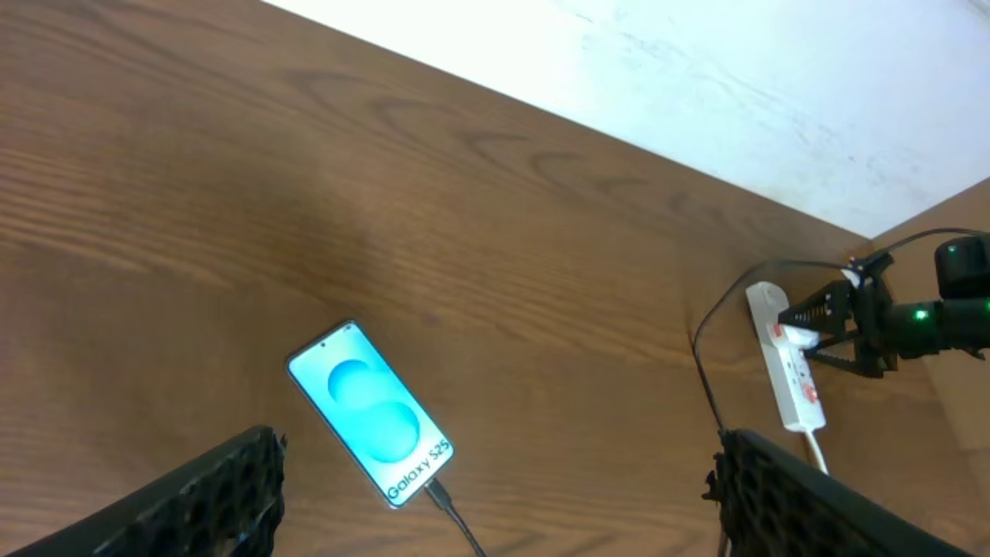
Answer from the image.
How far are the pincers' tips from the phone?
The gap is 33.6cm.

